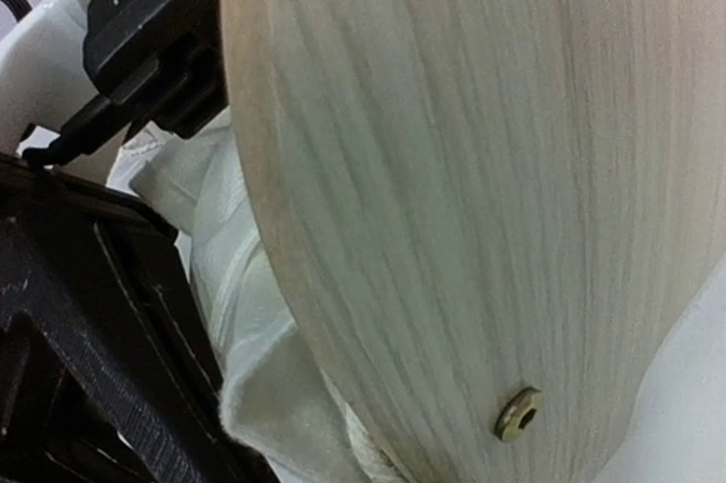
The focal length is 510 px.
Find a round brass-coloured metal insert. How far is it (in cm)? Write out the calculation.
Position in the image: (517, 414)
Edges: (498, 439), (537, 388)
Size in pixels = √((537 − 498)² + (439 − 388)²) = 64 px
True size ≈ 1.2 cm
Depth = focal length × true size ÷ size in pixels = 510 × 1.2 ÷ 64 = 9.6 cm
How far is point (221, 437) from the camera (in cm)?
8.2
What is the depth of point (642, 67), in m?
0.08
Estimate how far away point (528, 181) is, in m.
0.07
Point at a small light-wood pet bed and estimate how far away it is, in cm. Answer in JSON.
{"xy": [548, 160], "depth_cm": 7.0}
